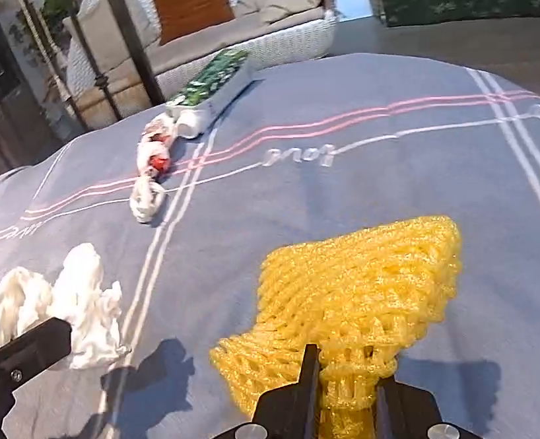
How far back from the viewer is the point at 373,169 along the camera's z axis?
1.010 feet

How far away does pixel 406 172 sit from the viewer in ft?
0.959

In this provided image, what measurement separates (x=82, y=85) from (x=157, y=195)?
154.4cm

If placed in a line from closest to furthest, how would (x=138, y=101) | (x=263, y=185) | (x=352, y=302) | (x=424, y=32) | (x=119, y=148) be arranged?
(x=352, y=302), (x=263, y=185), (x=119, y=148), (x=138, y=101), (x=424, y=32)

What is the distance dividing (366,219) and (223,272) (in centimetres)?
10.5

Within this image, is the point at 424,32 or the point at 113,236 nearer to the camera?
the point at 113,236

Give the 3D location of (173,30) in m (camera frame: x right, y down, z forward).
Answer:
(-0.480, -0.874, 1.719)

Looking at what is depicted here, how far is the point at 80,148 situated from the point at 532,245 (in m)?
0.621

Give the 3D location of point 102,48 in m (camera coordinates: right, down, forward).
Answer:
(-0.811, -0.799, 1.678)

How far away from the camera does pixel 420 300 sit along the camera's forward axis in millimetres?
98

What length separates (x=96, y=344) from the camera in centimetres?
15.5

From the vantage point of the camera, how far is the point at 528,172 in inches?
9.89

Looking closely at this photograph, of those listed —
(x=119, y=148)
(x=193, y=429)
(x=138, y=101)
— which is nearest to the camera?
(x=193, y=429)

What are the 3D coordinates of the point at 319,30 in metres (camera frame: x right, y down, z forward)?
(0.142, -0.647, 1.280)

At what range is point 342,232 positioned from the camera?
0.268 m

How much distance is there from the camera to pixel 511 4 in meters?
1.762

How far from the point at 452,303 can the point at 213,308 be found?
148 mm

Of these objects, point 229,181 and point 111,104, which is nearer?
point 229,181

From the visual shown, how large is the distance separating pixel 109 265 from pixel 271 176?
16.0cm

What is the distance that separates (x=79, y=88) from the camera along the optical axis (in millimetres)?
1590

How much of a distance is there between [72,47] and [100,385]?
1.831 metres

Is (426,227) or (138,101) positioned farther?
(138,101)

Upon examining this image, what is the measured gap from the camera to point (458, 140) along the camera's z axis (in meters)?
0.303
